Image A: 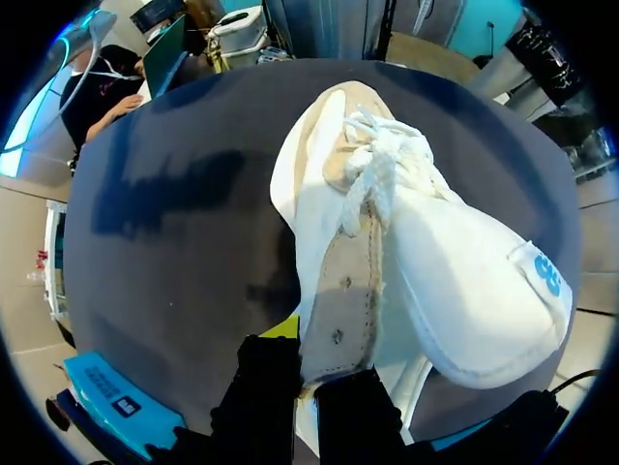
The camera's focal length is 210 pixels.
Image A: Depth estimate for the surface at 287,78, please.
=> ~24.1 cm
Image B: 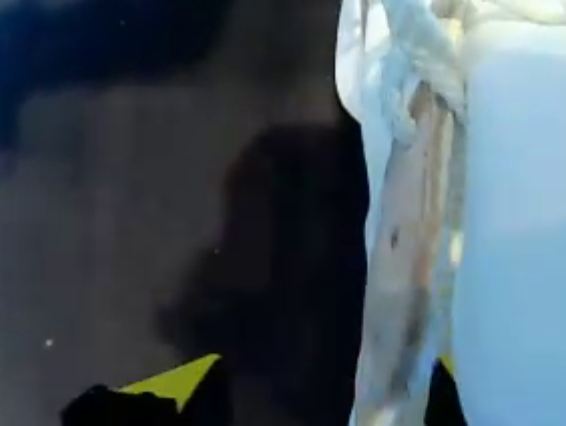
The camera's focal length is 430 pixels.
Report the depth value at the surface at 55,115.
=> ~19.1 cm
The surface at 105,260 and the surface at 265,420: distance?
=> ~10.2 cm
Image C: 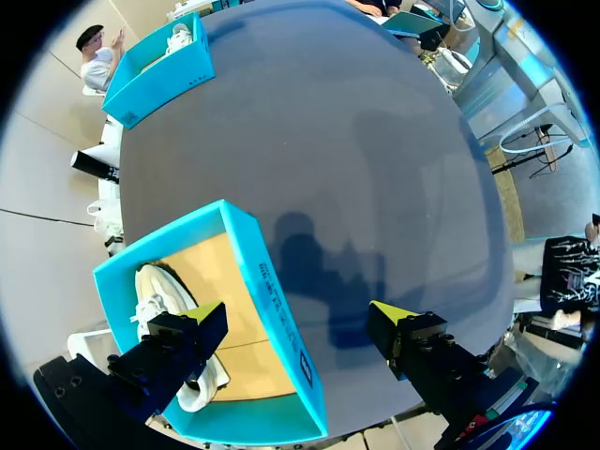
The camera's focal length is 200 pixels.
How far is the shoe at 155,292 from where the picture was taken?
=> ~26.3 cm
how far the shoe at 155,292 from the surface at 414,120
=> ~64.1 cm
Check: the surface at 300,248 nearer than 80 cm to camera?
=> yes
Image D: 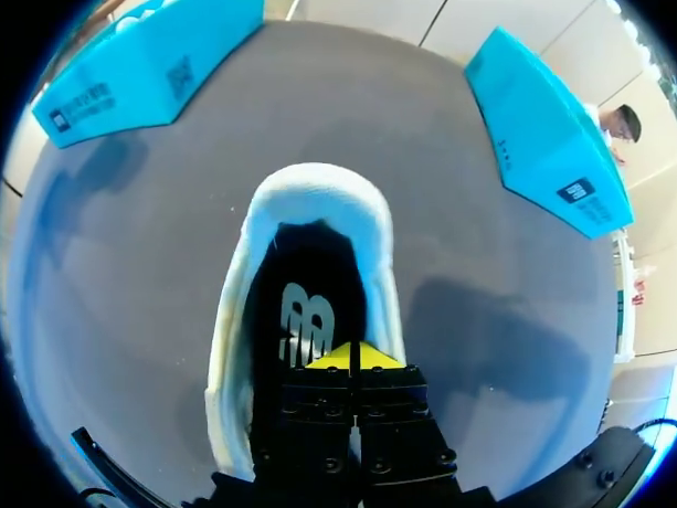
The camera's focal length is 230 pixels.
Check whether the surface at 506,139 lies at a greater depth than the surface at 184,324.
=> yes
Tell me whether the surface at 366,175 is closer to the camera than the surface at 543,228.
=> yes
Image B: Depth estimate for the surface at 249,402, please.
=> ~17.2 cm
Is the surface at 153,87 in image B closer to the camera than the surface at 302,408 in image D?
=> no
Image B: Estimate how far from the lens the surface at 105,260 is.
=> ~18.5 cm
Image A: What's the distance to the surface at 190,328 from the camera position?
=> ~22.6 cm
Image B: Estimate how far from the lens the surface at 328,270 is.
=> ~16.6 cm
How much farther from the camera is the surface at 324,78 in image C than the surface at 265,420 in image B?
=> 19.6 cm
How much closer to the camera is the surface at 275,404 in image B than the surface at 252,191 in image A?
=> 6.0 cm
